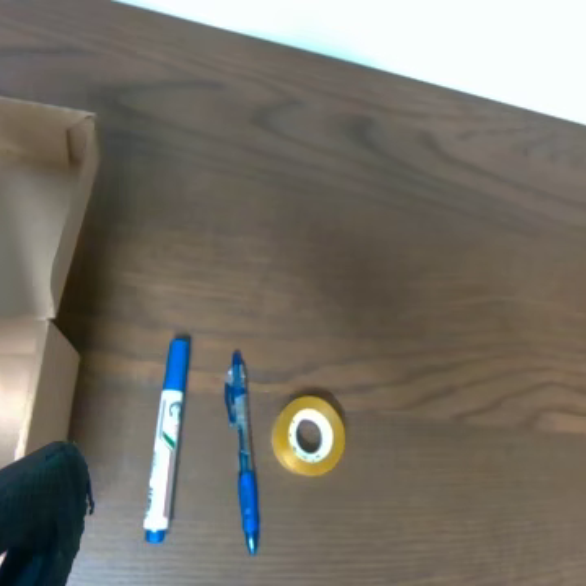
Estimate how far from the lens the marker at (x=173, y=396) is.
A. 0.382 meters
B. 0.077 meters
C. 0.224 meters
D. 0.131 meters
A.
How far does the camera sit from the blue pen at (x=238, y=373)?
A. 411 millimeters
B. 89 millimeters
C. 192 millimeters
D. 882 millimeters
A.
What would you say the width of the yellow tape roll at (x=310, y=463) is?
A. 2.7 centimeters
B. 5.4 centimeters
B.
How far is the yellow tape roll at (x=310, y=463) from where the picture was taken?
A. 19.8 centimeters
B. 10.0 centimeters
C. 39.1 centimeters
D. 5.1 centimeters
C.
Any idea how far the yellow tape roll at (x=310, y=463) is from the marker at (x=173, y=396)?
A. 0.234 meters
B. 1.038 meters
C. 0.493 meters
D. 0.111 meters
D.
